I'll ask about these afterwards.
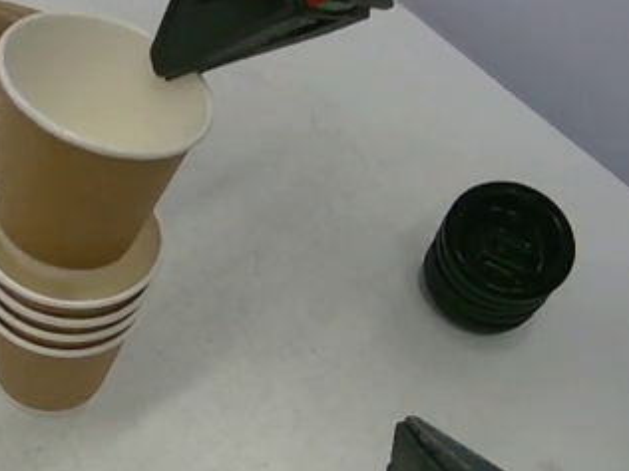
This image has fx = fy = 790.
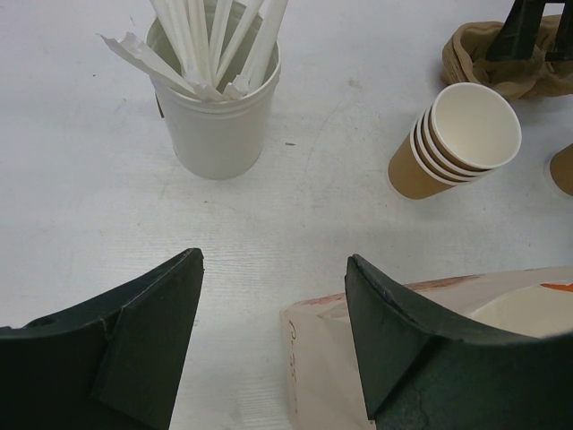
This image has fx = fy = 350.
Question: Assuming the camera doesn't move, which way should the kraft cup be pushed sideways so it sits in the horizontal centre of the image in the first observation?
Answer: Right.

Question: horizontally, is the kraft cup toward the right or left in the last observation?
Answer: Right.

